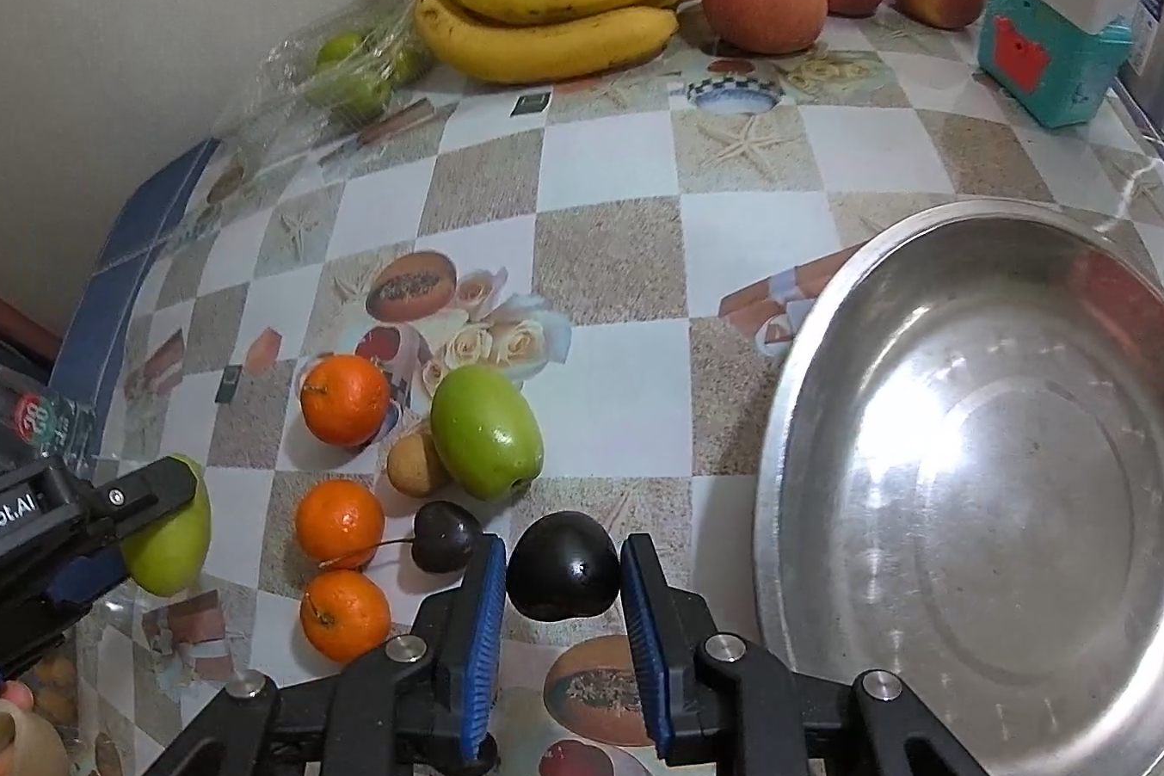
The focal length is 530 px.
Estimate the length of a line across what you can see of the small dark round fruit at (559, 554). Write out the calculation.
True size ≈ 2.5 cm
Opposite edges: (554, 513), (568, 618)
Size in pixels = √((568 − 554)² + (618 − 513)²) = 106 px
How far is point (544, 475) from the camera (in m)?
0.192
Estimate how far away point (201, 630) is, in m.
0.220
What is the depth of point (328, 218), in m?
0.284
